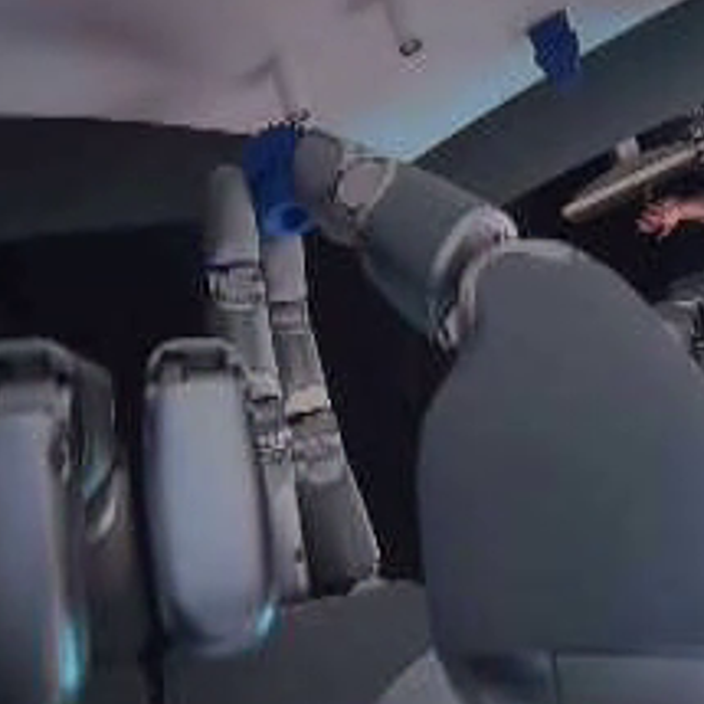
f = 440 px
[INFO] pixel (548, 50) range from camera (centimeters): 16.0
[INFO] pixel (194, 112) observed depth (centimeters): 13.8
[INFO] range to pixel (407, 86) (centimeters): 18.1
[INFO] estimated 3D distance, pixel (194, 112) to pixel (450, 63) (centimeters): 10.9
